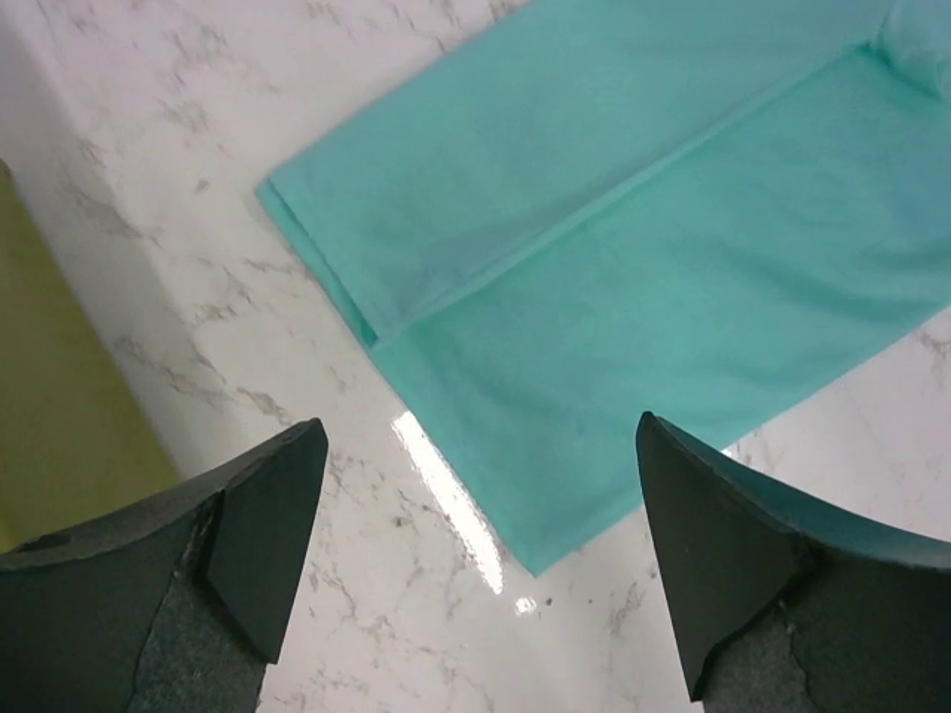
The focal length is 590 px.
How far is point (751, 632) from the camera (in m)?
0.087
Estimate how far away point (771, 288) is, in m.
0.377
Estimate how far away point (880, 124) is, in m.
0.372
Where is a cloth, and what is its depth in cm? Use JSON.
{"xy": [629, 208], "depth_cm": 37.2}
